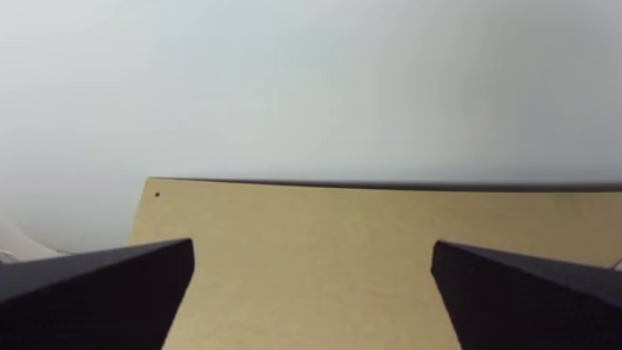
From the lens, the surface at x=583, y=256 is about 45.3 cm away.
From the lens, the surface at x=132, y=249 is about 8.4 cm away.
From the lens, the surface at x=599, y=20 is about 31.5 cm away.
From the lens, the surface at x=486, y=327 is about 8.0 cm away.
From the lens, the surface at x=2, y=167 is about 55.5 cm away.
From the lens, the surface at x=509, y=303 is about 7.1 cm away.
